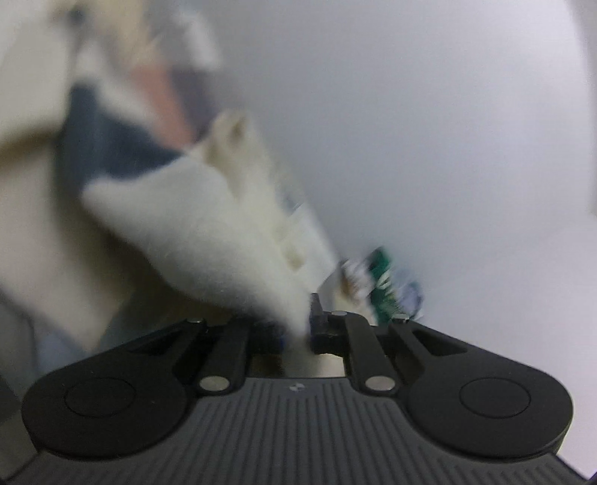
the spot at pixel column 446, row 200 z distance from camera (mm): 1233
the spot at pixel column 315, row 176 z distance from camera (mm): 1208
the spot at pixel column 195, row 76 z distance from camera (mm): 444
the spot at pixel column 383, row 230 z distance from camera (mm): 1341
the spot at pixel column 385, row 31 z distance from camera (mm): 851
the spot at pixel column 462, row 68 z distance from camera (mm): 892
